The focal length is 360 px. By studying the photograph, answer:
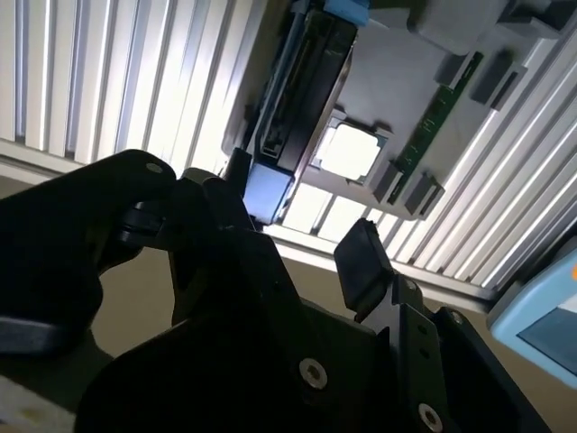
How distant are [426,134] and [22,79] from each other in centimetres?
32.8

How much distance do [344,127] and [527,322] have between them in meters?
0.308

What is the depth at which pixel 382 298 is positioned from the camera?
121mm

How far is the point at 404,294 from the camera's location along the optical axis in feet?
0.368

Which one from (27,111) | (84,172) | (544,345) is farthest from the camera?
(544,345)

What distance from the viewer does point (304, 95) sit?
0.148m

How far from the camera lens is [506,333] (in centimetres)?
39.9

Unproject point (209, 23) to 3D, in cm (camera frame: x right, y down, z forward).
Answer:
(-5.8, -14.3, 26.5)

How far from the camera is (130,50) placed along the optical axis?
0.895 feet

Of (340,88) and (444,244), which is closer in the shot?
(340,88)

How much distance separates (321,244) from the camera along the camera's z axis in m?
0.373

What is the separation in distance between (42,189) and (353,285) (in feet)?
0.336

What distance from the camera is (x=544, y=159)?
1.097ft

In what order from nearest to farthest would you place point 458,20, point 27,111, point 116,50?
1. point 458,20
2. point 116,50
3. point 27,111

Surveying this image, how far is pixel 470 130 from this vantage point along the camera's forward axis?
1.020 ft

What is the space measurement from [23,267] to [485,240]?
1.349ft

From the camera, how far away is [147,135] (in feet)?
1.012

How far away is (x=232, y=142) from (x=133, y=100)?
0.086 metres

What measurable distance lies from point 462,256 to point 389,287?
1.030 ft

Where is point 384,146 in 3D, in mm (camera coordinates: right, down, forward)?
(84, -58, 305)

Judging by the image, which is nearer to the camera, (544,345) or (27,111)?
(27,111)

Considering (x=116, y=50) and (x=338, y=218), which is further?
(x=338, y=218)

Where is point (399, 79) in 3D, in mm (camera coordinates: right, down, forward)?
(91, -108, 286)
